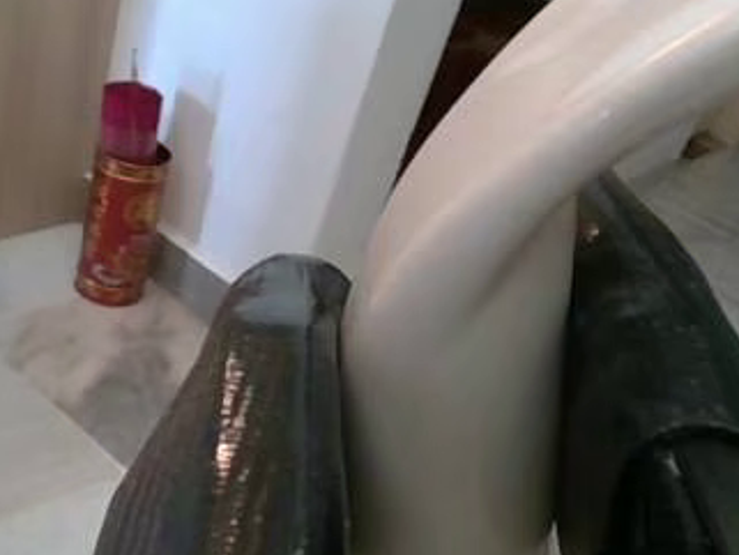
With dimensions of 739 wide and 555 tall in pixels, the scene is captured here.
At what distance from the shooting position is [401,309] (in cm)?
6.7

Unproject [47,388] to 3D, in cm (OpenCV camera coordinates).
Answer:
(-40.1, 13.7, 111.8)

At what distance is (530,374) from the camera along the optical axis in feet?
0.235

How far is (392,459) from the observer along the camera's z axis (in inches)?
2.95

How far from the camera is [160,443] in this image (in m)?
0.065

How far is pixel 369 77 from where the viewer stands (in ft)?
3.637

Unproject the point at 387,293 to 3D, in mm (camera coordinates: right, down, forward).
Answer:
(1, 1, 68)

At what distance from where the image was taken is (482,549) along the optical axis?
8.1 cm

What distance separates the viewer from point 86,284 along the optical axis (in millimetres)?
1283

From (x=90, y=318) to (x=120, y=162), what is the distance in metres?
0.229

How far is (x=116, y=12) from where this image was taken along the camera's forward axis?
130.4 centimetres

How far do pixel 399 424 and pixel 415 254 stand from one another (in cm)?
1.5

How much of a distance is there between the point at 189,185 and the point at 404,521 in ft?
4.176

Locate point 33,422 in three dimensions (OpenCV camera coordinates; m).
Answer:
(-0.399, 0.171, 1.064)

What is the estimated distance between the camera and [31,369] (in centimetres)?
113.6
